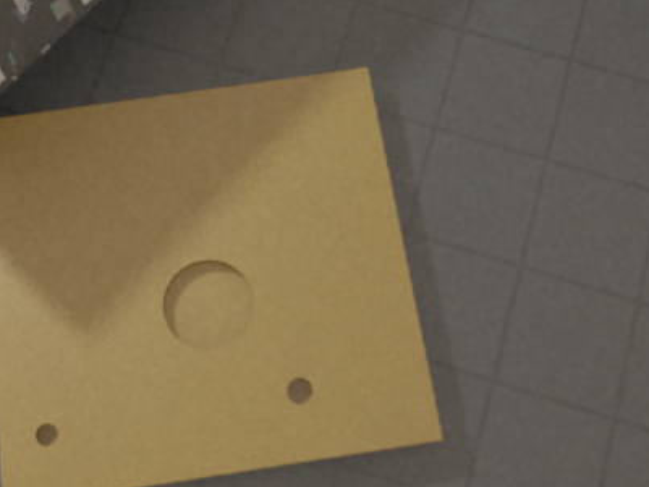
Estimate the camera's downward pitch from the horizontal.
75°
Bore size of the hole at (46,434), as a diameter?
0.4 in
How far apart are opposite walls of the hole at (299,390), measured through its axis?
0.4 in
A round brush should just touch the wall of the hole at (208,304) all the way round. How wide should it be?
1.6 in
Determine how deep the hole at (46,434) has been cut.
0.2 in
